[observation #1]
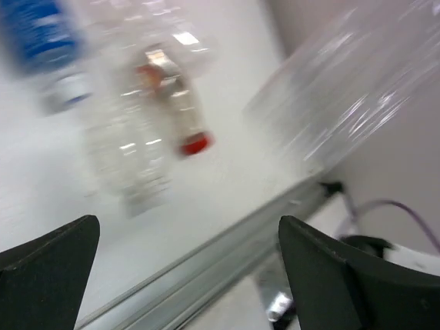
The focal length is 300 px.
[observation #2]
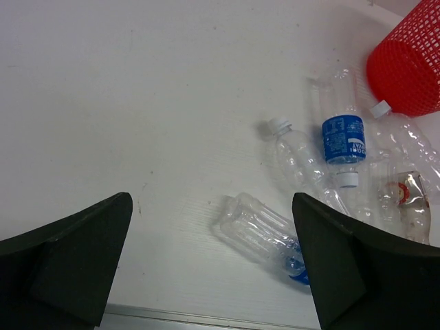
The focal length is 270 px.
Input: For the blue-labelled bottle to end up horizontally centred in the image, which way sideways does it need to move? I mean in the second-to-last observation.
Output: right
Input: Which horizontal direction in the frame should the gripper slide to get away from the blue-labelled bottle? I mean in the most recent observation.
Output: left
